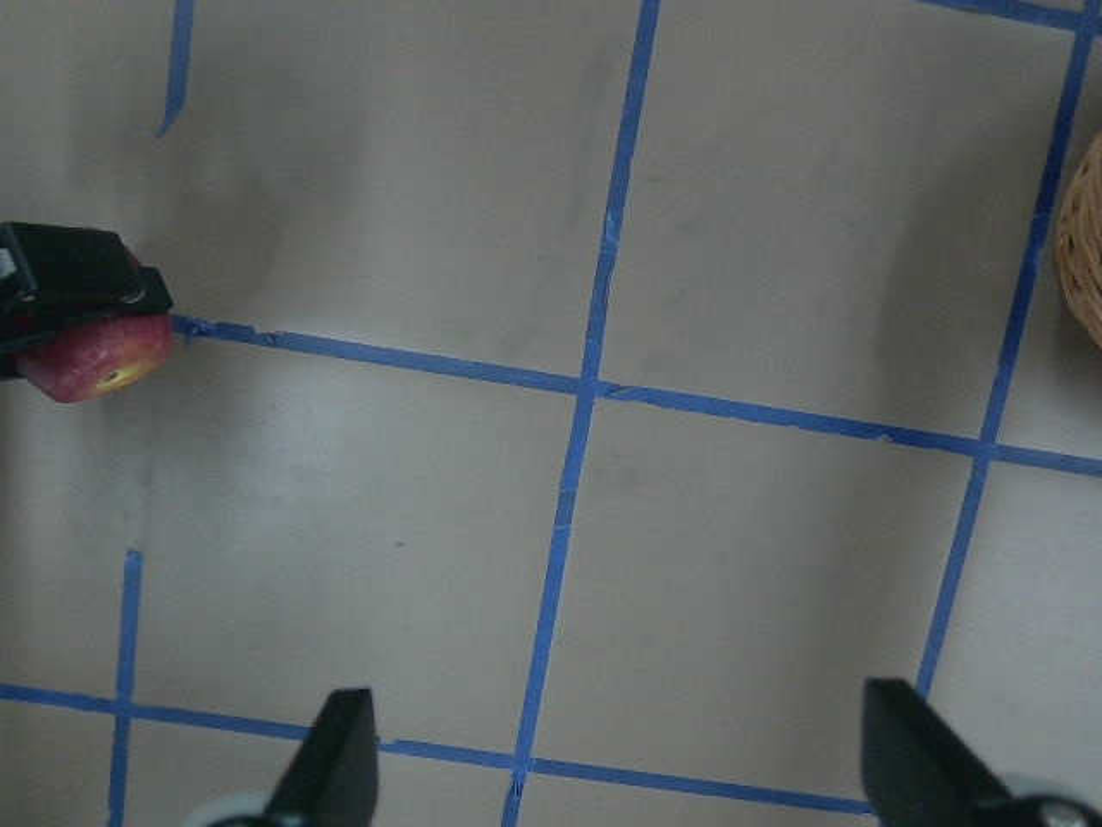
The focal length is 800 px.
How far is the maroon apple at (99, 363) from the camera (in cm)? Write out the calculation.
Actual size: about 3.4 cm
Opposite edges: (86, 322), (109, 391)
Size in pixels = sqrt((109 - 86)^2 + (391 - 322)^2) = 73 px
Distance = focal length * actual size / size in pixels = 800 * 3.4 / 73 = 37.3 cm
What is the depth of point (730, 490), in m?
0.470
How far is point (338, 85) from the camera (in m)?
0.427
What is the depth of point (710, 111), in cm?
43.3
